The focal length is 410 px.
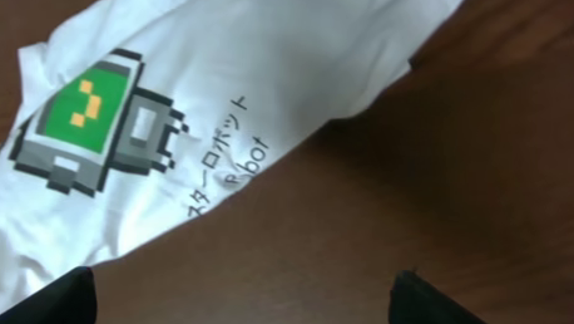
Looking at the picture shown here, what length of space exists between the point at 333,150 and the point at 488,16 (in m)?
0.160

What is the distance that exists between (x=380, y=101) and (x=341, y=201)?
0.083 m

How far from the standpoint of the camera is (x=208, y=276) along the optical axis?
29.7cm

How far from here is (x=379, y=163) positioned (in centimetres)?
30.9

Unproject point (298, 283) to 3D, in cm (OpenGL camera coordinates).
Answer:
(0.8, -8.6, -29.3)

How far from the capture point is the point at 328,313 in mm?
288

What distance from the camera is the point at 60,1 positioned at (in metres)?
0.354

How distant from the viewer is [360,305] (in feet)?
0.947

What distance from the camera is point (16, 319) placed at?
0.210ft

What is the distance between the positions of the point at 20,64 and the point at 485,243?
38.7 centimetres

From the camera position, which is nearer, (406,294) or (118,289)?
(406,294)

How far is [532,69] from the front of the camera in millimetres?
320

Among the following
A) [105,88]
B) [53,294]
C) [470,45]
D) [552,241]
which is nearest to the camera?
[53,294]

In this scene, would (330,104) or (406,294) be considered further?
(330,104)

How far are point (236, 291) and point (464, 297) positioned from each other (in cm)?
15.5

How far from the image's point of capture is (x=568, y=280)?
288 millimetres

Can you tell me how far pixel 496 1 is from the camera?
13.10 inches

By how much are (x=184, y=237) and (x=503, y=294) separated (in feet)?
0.731

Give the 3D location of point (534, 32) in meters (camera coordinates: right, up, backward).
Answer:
(0.186, 0.099, -0.326)

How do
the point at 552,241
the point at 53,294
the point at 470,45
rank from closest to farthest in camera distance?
the point at 53,294, the point at 552,241, the point at 470,45

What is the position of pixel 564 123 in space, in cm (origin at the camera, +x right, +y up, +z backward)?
(19.6, 2.8, -31.0)

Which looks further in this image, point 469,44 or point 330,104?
point 469,44

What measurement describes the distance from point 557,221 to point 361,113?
0.149 m
